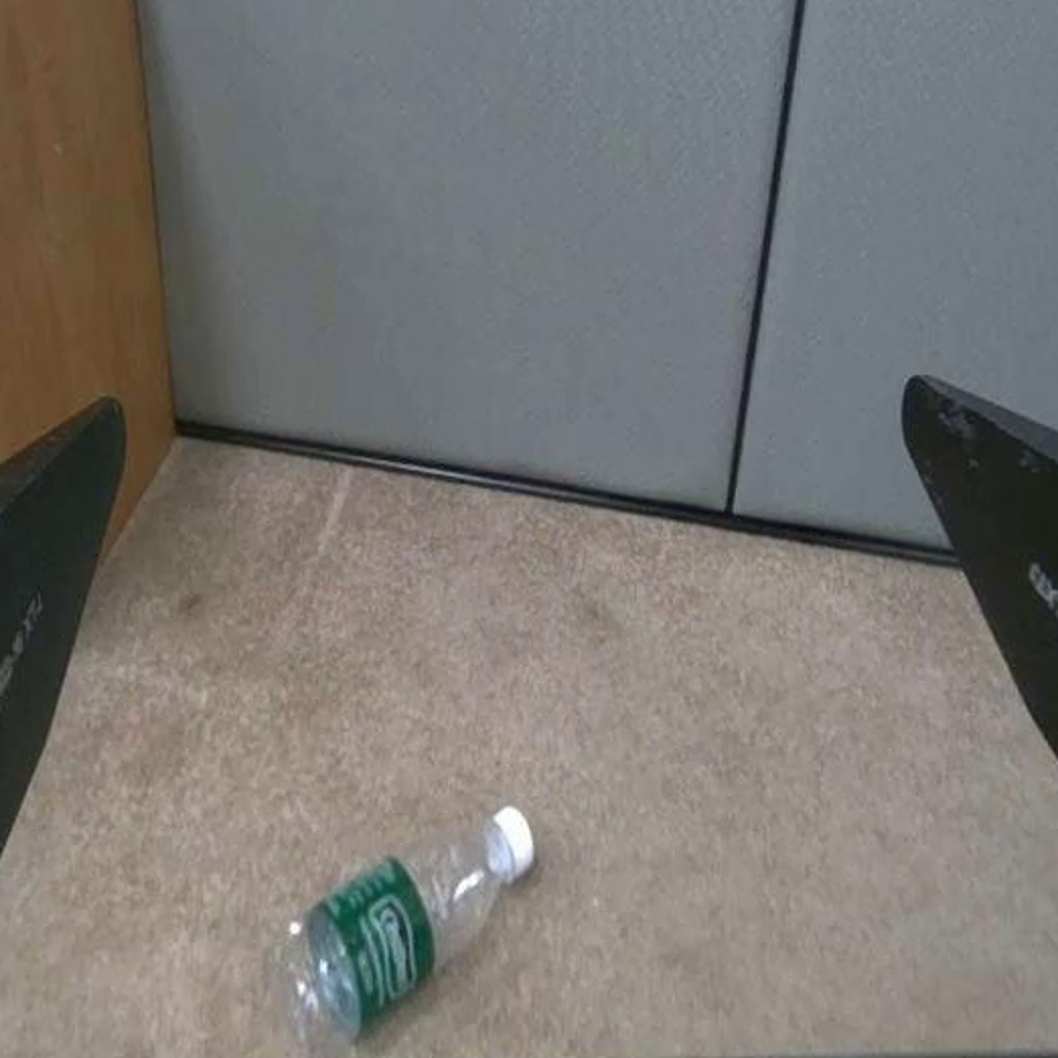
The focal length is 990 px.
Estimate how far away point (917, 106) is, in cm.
74.1
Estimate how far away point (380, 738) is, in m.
0.72
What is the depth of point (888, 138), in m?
0.75
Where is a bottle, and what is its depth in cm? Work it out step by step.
Position in the image: (400, 927)
Endpoints: (291, 1004), (528, 826)
Size in pixels = sqrt((528 - 291)**2 + (1004 - 826)**2) = 296 px
Actual size ~ 17.5 cm
Depth = focal length * actual size / size in pixels = 990 * 17.5 / 296 = 58.5 cm
